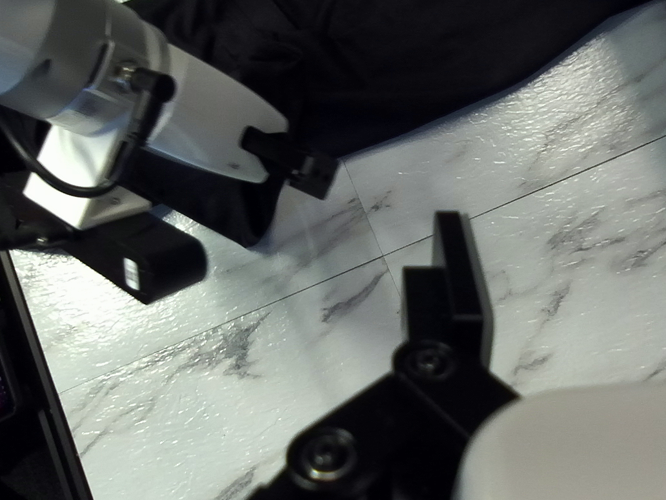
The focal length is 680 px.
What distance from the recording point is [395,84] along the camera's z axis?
578 millimetres

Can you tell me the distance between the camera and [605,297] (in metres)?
0.551

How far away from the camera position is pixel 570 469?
70mm

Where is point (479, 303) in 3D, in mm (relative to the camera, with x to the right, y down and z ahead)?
(25, 9, 113)

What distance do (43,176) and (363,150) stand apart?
281 millimetres

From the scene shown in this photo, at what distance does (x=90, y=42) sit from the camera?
34.5 cm

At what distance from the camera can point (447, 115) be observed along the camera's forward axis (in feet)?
1.908

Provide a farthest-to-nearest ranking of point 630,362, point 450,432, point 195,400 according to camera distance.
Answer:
point 195,400 > point 630,362 > point 450,432

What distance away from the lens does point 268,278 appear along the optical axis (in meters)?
0.591

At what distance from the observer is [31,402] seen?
612 mm

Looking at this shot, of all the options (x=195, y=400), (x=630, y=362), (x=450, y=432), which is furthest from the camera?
(x=195, y=400)

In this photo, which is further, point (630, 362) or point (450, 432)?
point (630, 362)

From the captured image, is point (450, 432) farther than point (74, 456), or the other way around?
point (74, 456)

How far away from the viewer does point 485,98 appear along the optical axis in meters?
0.573

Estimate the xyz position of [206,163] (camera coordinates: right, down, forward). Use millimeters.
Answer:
(-76, -52, 415)

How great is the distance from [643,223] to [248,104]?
0.344 meters

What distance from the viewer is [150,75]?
35.3cm

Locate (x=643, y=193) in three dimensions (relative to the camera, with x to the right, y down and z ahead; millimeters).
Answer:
(260, -47, 554)

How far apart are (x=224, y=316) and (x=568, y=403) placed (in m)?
0.531

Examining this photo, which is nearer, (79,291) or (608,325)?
(608,325)

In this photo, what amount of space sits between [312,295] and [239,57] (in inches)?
8.30

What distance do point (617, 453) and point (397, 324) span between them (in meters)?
0.504
